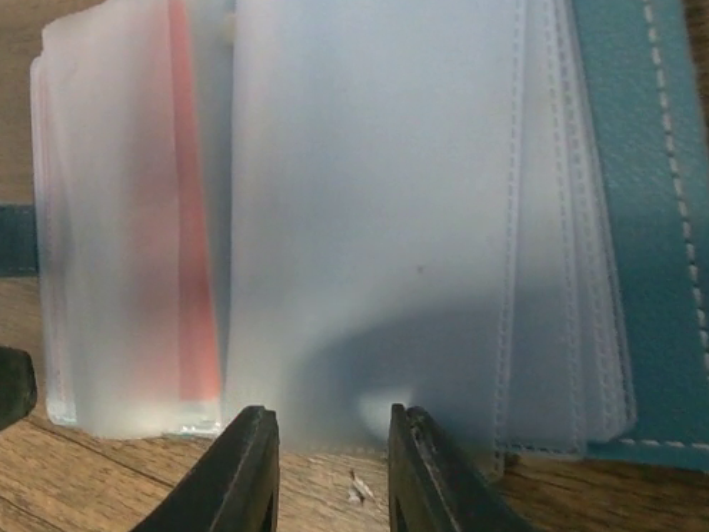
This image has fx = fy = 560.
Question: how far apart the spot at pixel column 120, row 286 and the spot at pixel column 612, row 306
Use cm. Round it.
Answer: 9 cm

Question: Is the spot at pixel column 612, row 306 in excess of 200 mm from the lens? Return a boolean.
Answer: False

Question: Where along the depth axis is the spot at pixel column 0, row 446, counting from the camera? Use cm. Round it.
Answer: 17 cm

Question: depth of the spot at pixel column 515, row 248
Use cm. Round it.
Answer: 8 cm

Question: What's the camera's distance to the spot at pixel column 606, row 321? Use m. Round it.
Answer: 0.08 m

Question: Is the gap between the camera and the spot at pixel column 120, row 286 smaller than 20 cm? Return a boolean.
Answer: True

